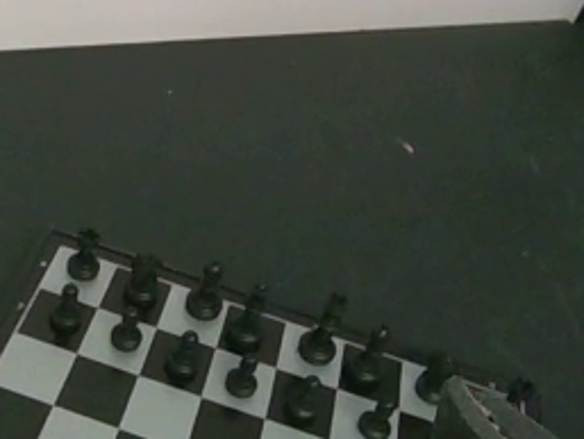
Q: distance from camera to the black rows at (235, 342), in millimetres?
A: About 456 millimetres from the camera.
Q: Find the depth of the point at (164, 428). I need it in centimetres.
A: It's 41.2 centimetres away.
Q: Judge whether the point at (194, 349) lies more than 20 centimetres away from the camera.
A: Yes
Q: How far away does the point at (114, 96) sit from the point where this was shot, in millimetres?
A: Close to 608 millimetres.
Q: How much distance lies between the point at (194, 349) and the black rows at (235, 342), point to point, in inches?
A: About 1.0 inches.
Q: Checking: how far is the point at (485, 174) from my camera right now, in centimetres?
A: It's roughly 66.1 centimetres from the lens.
